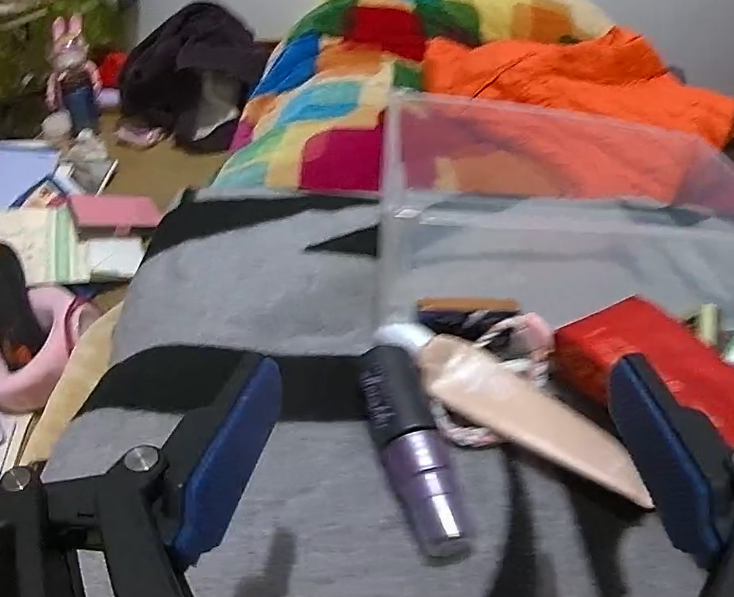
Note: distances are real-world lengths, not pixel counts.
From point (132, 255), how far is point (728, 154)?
8.223 feet

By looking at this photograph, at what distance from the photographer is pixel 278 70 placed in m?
0.783

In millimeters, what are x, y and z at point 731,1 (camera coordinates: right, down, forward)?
(1512, -1228, 1336)

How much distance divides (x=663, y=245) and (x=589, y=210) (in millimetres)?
157

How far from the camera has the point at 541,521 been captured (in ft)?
0.548

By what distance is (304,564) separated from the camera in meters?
0.154

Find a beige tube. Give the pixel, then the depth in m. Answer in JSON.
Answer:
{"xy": [524, 417], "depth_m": 0.193}

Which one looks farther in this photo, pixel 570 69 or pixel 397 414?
pixel 570 69

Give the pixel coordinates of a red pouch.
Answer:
[682, 392]

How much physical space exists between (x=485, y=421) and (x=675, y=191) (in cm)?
29.8

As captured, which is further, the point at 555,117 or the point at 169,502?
the point at 555,117

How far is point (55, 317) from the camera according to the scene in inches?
19.93

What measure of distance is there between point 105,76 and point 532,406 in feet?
4.035

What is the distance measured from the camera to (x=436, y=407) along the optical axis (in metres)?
0.205

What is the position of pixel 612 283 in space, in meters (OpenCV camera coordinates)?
(0.122, -0.005, 0.222)

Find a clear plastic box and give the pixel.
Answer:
(572, 210)

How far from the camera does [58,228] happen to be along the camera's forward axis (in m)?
0.603

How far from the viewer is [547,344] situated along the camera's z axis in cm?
21.3

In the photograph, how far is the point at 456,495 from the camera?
6.43 inches

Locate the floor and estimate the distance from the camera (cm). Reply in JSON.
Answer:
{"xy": [164, 171], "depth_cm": 84.1}

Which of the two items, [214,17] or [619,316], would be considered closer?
[619,316]

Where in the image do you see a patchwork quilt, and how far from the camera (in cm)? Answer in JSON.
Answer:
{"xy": [349, 98], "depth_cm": 67.0}
